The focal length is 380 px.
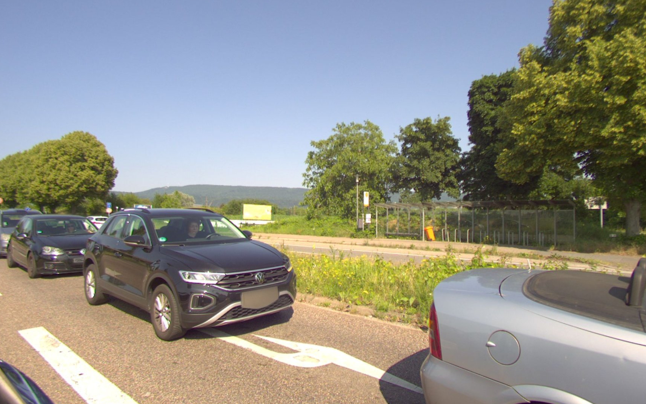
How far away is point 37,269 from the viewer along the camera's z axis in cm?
868

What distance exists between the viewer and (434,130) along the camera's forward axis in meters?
31.4

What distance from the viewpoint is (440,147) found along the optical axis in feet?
106

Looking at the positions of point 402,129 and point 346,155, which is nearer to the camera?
point 402,129

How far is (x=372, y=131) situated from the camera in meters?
34.8

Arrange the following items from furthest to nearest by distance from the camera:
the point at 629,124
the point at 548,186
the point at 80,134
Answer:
the point at 80,134, the point at 548,186, the point at 629,124

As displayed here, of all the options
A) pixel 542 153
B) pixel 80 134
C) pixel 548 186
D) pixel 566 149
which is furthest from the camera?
pixel 80 134

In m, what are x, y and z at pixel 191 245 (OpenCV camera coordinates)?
(-1.75, 0.57, 5.04)

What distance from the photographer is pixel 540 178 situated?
27960 millimetres

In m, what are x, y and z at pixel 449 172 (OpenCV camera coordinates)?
(10.82, -2.44, 31.88)

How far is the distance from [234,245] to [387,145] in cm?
3580

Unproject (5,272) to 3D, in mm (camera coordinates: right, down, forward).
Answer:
(-8200, 1772, 9871)

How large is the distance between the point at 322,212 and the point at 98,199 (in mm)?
56368

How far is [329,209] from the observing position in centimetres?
3422

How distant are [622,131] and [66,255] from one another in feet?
63.8

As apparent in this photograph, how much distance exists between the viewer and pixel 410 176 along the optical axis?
104 feet

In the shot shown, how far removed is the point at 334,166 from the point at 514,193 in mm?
16658

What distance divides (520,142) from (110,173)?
74410 millimetres

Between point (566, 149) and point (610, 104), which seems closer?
point (610, 104)

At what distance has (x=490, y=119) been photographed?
28234 millimetres

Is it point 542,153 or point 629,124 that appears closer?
point 629,124

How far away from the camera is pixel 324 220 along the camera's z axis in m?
34.0

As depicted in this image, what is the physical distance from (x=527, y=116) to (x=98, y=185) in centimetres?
7298
